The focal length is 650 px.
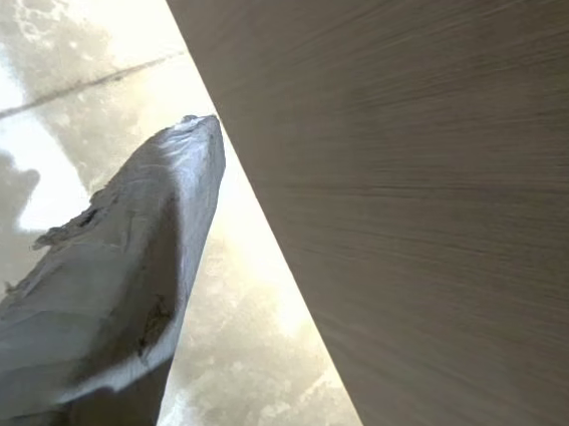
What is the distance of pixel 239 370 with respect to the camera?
22.45 inches

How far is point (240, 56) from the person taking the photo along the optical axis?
25.9cm

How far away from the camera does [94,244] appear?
0.317 feet

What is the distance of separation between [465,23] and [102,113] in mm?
438

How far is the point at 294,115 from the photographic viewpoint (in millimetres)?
238

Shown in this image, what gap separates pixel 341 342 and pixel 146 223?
0.740ft

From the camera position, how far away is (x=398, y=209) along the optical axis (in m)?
0.195

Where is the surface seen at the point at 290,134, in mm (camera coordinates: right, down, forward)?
(3, -30, 249)

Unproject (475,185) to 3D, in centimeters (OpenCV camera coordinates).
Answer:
(4.6, -0.6, 15.3)

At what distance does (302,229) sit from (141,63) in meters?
0.304

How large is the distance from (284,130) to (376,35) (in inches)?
3.71

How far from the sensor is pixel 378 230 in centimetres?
21.5

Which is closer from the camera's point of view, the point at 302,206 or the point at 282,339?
the point at 302,206

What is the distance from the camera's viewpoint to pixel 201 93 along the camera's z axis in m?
0.555

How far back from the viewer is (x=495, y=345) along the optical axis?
178 millimetres

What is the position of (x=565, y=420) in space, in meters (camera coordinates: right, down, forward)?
(0.072, 0.054, 0.161)

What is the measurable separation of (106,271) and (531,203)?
0.290ft

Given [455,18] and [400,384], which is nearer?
[455,18]

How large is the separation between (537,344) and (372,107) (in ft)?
0.254

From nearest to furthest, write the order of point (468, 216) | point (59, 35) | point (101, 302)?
1. point (101, 302)
2. point (468, 216)
3. point (59, 35)

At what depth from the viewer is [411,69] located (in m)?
0.155

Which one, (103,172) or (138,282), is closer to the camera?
(138,282)

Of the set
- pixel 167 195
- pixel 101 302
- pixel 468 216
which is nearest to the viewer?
pixel 101 302
